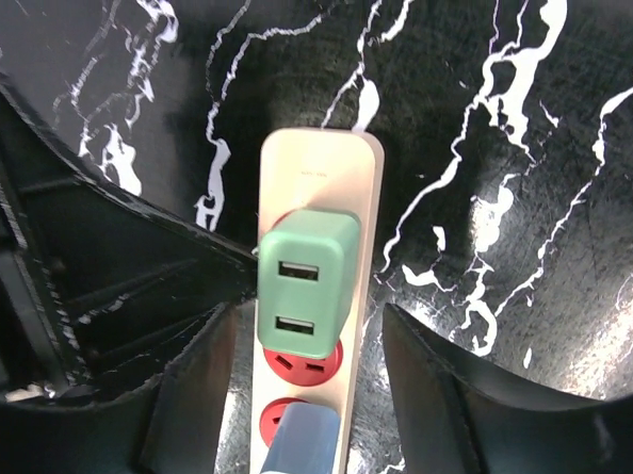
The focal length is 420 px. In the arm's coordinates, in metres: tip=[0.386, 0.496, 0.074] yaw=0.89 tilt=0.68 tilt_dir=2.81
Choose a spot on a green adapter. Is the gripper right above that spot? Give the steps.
Green adapter: pixel (309, 250)
Going straight down, the gripper lands at: (307, 314)
Error right in the image: about 0.007 m
Error up in the image: about 0.028 m
Image right, in the arm's axes = (cos(yaw), sin(yaw)) = (cos(0.89), sin(0.89)) = (0.629, 0.777)
Image up, in the arm's axes = (-sin(yaw), cos(yaw)) = (-0.777, 0.629)
Move = error right * image right + error up * image up = 0.007 * (0.629, 0.777) + 0.028 * (-0.777, 0.629) = (-0.017, 0.023) m
New position = tip + move = (0.386, 0.496) + (-0.017, 0.023) = (0.369, 0.519) m
Distance to move = sqrt((-0.017)^2 + 0.023^2) = 0.029 m
Lined up (within 0.02 m)? 0.029 >= 0.02, so no
